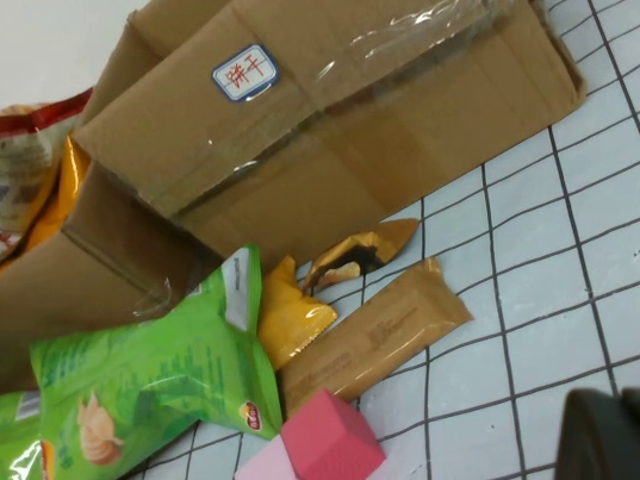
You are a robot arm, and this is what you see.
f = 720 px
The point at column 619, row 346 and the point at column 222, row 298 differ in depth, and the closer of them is the point at column 619, row 346.
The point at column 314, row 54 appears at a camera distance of 417 mm.
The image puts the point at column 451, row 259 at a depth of 454 mm.
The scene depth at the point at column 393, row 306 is 439 mm.
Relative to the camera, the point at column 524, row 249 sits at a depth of 419 mm.
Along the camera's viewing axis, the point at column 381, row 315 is 442 mm out.
